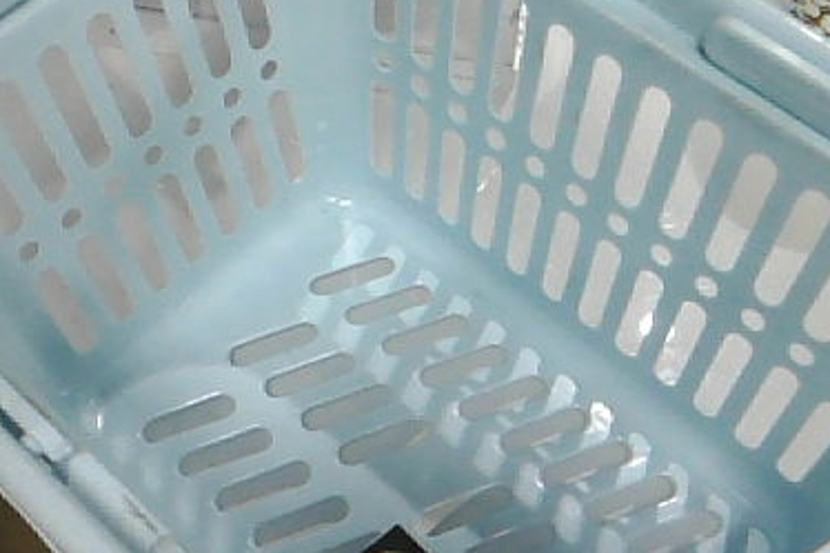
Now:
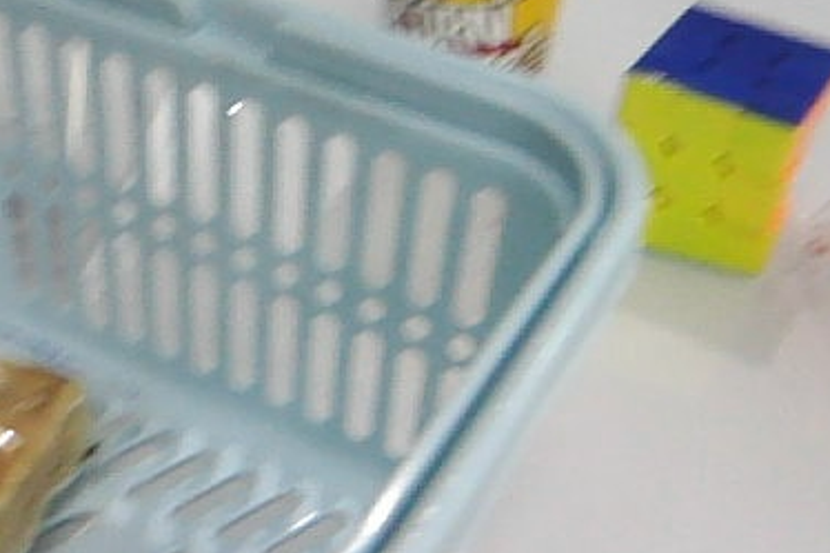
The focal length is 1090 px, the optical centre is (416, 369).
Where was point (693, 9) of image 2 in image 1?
out of view
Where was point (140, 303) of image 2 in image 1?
[494, 220]
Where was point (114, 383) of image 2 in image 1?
[452, 280]
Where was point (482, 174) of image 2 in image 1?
out of view
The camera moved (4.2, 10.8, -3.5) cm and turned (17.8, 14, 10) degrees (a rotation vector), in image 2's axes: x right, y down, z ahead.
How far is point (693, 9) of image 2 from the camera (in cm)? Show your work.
Match in image 1: out of view, so can't triangulate
Estimated depth ≈ 57.9 cm
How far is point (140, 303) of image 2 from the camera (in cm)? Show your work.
Match in image 1: (494, 220)
Lens distortion: small
With the camera's turn undone = (494, 220) rotated by (-17.8, -14, -10) degrees = (227, 574)
Parallax in y = 574 − 303 = 271 px
Pixels from centre = 574 − 369 = 205 px
Depth = (focal length × move down − pixels from centre × move ahead) ÷ parallax = (1090 × 10.8 − 205 × (-3.5)) ÷ 271 = (11772 − (-717.5)) ÷ 271 = 12489.5 ÷ 271 = 46.1 cm
